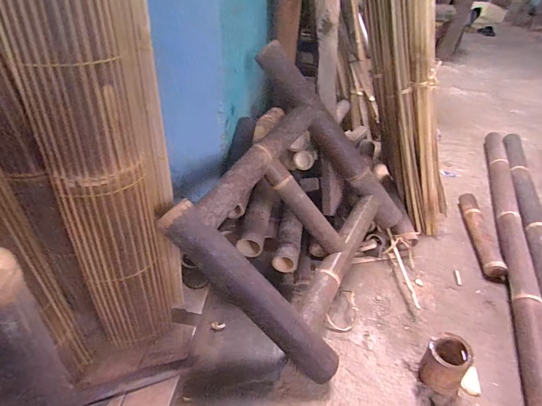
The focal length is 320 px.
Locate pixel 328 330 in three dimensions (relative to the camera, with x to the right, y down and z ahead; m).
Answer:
(0.152, 0.333, 0.839)

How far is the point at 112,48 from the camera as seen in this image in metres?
0.44

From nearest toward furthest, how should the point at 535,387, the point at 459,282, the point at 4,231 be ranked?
the point at 4,231, the point at 535,387, the point at 459,282

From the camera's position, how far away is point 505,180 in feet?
4.22

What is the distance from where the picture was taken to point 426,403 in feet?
2.35

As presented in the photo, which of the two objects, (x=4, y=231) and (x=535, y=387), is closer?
(x=4, y=231)

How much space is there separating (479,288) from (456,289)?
0.230 ft

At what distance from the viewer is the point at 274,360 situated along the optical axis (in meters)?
0.77

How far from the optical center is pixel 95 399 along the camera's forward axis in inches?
24.08

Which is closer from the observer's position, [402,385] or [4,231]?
[4,231]

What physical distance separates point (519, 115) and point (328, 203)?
1.79 m

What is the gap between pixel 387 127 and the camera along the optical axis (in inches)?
40.56

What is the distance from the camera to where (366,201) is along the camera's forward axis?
93.8 centimetres

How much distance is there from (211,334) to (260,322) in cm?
20.8

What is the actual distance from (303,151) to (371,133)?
63.4 cm

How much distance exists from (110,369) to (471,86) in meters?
2.74

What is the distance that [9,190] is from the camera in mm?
476

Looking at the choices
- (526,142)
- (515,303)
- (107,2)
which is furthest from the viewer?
(526,142)

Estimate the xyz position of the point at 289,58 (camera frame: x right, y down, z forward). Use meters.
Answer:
(0.065, -0.510, 1.132)

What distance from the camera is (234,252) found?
2.059ft

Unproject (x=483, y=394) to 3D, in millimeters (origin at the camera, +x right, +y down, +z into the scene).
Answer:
(490, 442, 741)

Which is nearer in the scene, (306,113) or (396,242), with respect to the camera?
(306,113)

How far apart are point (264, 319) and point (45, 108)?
0.52 m
